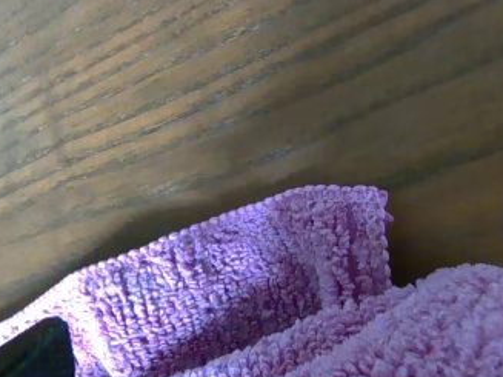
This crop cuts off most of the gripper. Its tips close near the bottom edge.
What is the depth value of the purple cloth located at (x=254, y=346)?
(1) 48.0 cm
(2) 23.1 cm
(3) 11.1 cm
3
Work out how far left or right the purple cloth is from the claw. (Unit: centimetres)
Right: 0.3 cm
